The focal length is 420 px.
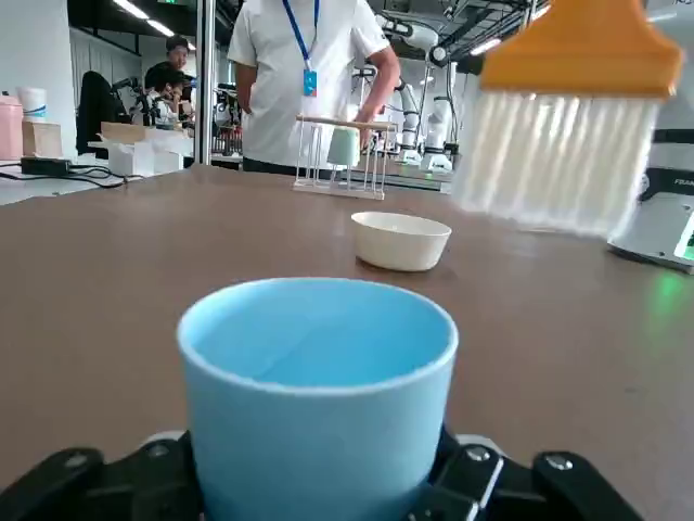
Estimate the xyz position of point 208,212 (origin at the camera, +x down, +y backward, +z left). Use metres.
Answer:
(-0.085, -0.660, 0.220)

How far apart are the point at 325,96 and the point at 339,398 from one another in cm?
135.9

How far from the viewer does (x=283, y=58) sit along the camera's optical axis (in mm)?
1287

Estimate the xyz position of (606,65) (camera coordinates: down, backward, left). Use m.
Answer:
(-0.104, -0.216, -0.133)

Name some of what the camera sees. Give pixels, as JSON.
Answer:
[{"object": "wire rack", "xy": [338, 189]}]

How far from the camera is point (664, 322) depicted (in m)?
0.40

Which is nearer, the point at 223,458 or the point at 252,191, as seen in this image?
the point at 223,458

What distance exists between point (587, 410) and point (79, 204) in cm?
66.8

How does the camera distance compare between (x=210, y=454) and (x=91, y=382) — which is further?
(x=91, y=382)

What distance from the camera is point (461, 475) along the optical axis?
0.09 m

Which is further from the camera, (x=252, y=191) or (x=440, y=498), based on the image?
(x=252, y=191)

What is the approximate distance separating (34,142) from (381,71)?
1.04 metres

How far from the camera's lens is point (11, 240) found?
1.365ft

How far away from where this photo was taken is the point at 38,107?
3.927ft

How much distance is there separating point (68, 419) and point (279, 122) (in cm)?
126.8

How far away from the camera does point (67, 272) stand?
351mm

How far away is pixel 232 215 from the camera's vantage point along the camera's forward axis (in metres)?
0.65

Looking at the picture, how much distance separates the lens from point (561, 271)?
0.55 meters
